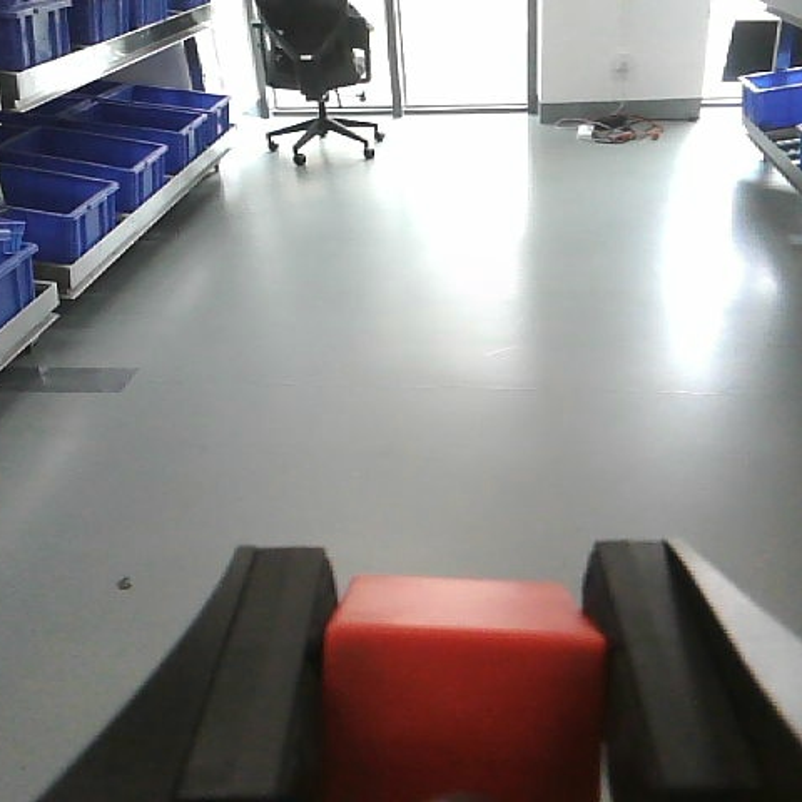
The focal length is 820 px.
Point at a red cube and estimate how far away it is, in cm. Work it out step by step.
Location: (465, 684)
Opposite edges: (324, 689), (604, 689)
Apparent size = 604 - 324 = 280 px
Actual size: about 3.2 cm
Distance from the camera = focal length * actual size / apparent size = 820 * 3.2 / 280 = 9.4 cm
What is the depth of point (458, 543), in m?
1.639
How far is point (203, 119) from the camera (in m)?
3.466
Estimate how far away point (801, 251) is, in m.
2.917
